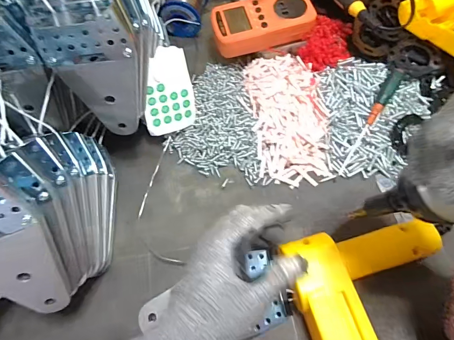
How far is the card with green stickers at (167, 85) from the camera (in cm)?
36.4
